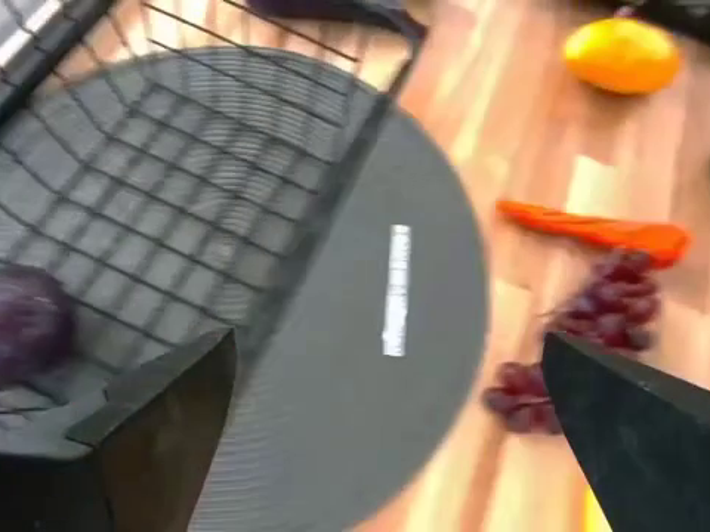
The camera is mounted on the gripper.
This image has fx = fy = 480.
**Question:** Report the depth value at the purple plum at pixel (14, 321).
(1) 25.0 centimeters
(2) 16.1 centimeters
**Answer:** 1

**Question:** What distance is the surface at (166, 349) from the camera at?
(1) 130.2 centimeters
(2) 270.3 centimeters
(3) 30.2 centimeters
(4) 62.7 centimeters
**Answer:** 3

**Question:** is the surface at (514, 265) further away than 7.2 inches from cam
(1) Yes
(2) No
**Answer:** 1

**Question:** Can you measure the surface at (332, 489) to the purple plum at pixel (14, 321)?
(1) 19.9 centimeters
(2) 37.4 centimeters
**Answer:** 1

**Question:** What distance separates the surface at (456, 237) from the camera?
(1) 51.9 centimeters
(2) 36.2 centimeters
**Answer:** 2

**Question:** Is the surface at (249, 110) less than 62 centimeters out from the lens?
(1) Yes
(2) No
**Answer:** 1

